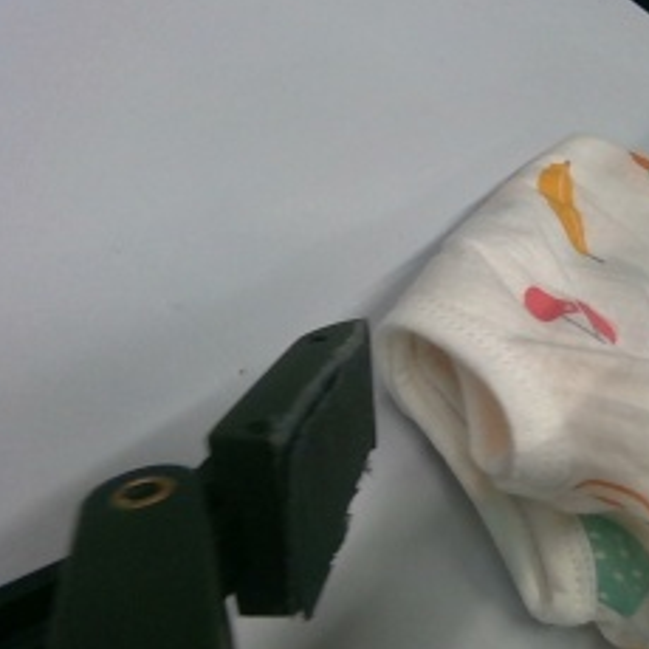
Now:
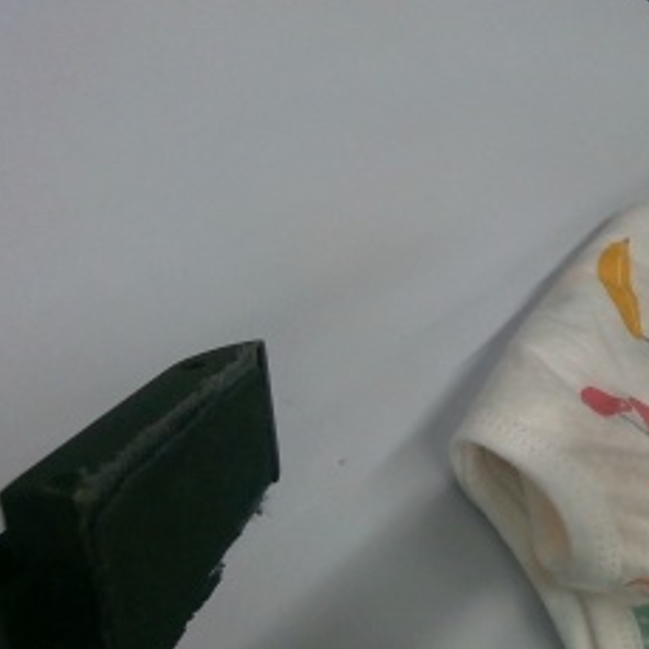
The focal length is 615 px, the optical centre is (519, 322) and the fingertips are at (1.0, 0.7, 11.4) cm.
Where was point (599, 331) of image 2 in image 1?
[543, 237]
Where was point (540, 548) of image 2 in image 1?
[477, 451]
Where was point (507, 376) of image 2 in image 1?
[443, 265]
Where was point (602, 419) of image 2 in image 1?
[547, 315]
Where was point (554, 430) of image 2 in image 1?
[495, 320]
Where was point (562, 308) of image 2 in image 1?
[502, 213]
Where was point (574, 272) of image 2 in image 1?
[513, 184]
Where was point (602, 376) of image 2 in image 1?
[547, 280]
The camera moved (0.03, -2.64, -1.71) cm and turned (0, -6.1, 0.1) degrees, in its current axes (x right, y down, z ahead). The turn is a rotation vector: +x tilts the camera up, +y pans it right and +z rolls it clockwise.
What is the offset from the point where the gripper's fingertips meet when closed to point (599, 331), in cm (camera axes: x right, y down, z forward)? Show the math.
Match in image 1: (543, 237)
Lens distortion: small
Corrected for the turn = (543, 237) rotated by (0, 6.1, -0.1) degrees = (609, 236)
Shift in y = 236 - 331 = -95 px
Pixels from centre = 236 - 322 = -86 px
Depth = (focal length * move down - pixels from centre * move ahead) / shift = (615 * (-2.64) - (-86) * (-1.71)) / (-95) = (-1623.6 - 147.06) / (-95) = -1770.66 / (-95) = 18.6 cm
Right of the camera = (x - centre x) * depth / focal length = (599 - 519) * 18.6 / 615 = 2.4 cm
Down from the camera = (y - centre y) * depth / focal length = (331 - 322) * 18.6 / 615 = 0.3 cm
From the fingertips = (right, down, depth) - fingertips = (2.4, 0.3, 18.6) - (1.0, 0.7, 11.4) = (1.4, -0.4, 7.2) cm
Would closing now pinch that exact spot? no
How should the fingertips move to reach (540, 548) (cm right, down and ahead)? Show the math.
Match in image 1: (477, 451)
Lens distortion: small
Corrected for the turn = (477, 451) rotated by (0, 6.1, -0.1) degrees = (543, 451)
Shift in y = 451 - 548 = -97 px
Pixels from centre = 451 - 322 = 129 px
Depth = (focal length * move down - pixels from centre * move ahead) / shift = (615 * (-2.64) - 129 * (-1.71)) / (-97) = (-1623.6 - (-220.59)) / (-97) = -1403.01 / (-97) = 14.5 cm
Right of the camera = (x - centre x) * depth / focal length = (540 - 519) * 14.5 / 615 = 0.5 cm
Down from the camera = (y - centre y) * depth / focal length = (548 - 322) * 14.5 / 615 = 5.3 cm
From the fingertips = (right, down, depth) - fingertips = (0.5, 5.3, 14.5) - (1.0, 0.7, 11.4) = (-0.5, 4.6, 3.1) cm
Would closing now pinch that exact spot? no
